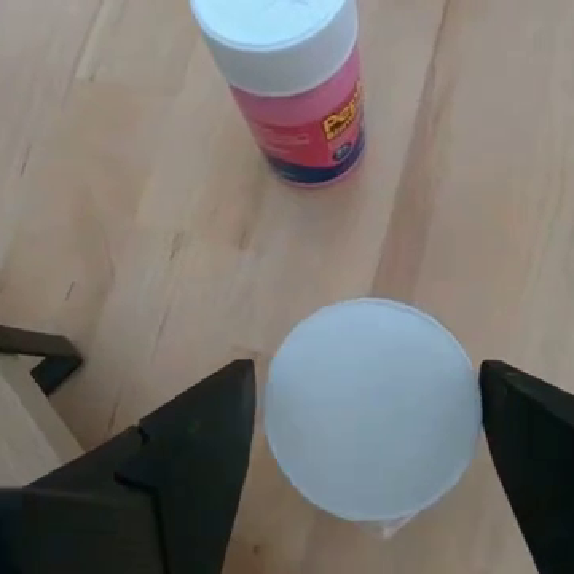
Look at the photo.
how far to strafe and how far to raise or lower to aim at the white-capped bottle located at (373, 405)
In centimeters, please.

0.1 cm to the left, then 0.2 cm down

